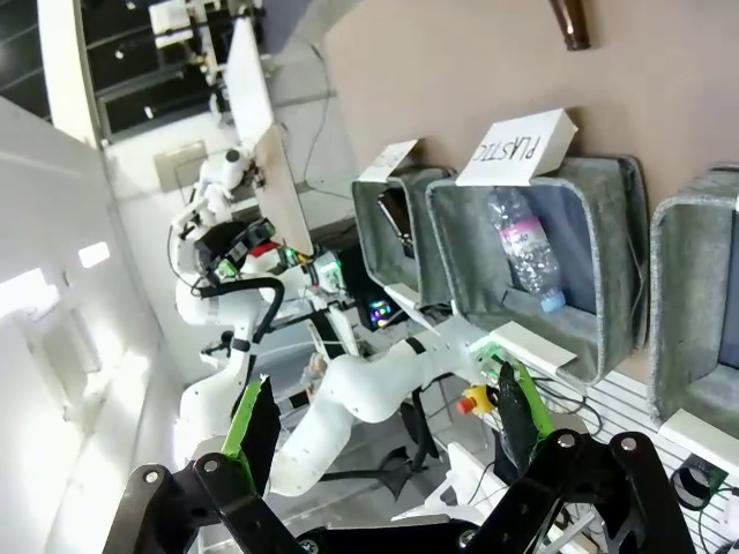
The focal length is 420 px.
1. Find the distance between the spot at (60, 345) and the camera.
2361 millimeters
2. Find the distance between the spot at (95, 84) and the camera.
4083 millimeters
3. Find the distance between the spot at (687, 178) and the camera.
300 millimeters
4. Find the distance between the spot at (402, 169) and the camera.
773 millimeters
5. Find the distance between the spot at (295, 69) and the camera.
1999 millimeters
